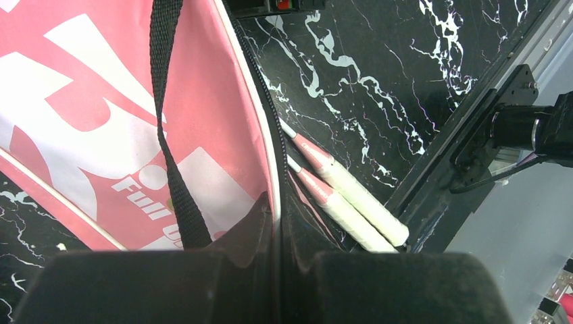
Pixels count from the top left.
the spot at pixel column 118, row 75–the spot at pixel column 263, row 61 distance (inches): 4.9
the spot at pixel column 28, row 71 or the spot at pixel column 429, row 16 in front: spot at pixel column 28, row 71
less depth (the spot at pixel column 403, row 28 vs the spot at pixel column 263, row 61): spot at pixel column 263, row 61
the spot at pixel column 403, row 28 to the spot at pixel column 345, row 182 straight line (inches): 7.6
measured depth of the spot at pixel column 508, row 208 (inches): 19.8
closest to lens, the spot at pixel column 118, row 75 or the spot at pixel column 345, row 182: spot at pixel column 118, row 75
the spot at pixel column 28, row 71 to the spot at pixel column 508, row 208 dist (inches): 26.0
